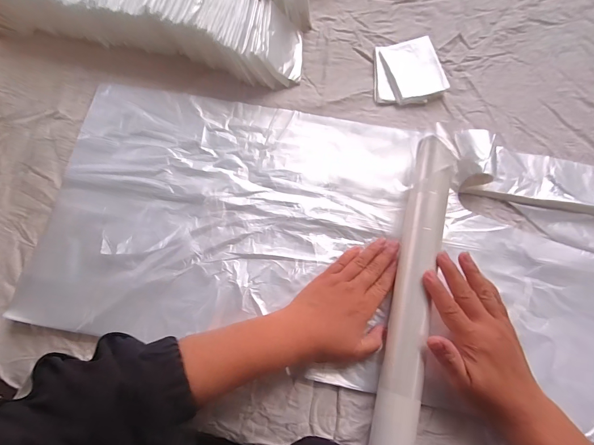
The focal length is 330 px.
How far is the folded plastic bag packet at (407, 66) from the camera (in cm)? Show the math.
Opposite edges: (373, 84), (449, 84)
Actual span: about 10.0 cm
Apparent span = 449 - 373 = 76 px
Depth = focal length * actual span / apparent span = 330 * 10.0 / 76 = 43.4 cm
